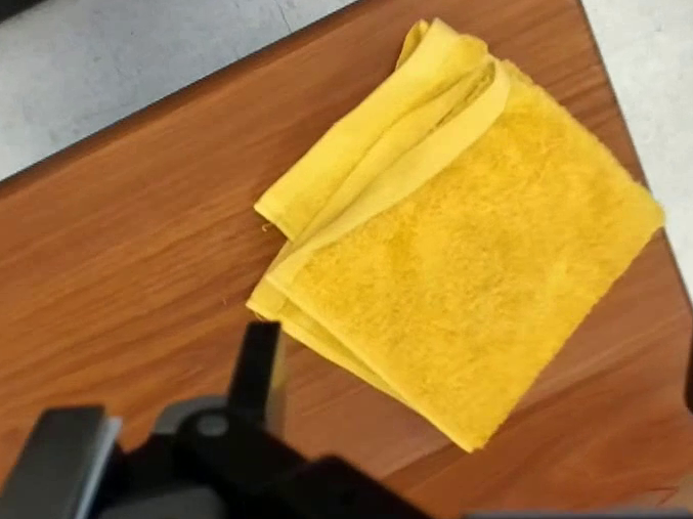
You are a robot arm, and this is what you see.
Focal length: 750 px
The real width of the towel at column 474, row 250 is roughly 17.8 cm.
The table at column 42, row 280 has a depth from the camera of 39.9 cm.
